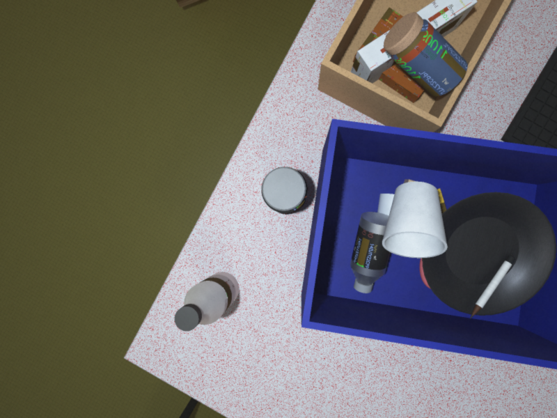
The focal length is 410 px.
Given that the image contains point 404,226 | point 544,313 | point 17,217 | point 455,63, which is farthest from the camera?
point 17,217

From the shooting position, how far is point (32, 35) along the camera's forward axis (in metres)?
1.739

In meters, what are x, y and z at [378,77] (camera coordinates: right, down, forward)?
(0.173, -0.227, 0.711)

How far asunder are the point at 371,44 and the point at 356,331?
430mm

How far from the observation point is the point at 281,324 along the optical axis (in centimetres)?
72.3

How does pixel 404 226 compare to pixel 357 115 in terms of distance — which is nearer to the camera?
pixel 404 226

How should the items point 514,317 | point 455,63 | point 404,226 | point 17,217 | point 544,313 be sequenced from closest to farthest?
1. point 404,226
2. point 455,63
3. point 544,313
4. point 514,317
5. point 17,217

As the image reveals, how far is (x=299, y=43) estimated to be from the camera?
2.423 ft

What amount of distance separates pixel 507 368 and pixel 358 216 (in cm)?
36.0

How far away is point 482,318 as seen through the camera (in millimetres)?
702

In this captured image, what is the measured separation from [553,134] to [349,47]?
37.8cm

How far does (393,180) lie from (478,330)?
0.272 metres

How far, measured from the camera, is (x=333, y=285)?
718 millimetres

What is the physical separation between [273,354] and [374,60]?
0.518m

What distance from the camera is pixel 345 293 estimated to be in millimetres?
716

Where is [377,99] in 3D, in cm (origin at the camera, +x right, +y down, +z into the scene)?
(15.3, -16.8, 63.2)

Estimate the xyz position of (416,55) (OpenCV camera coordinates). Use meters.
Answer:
(0.190, -0.211, 0.564)

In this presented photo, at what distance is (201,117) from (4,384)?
1366 millimetres

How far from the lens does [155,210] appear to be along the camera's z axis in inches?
66.32

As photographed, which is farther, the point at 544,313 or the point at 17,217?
the point at 17,217

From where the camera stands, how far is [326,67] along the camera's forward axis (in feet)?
2.028

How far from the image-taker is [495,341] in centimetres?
55.2

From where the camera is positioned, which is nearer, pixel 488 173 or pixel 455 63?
pixel 455 63
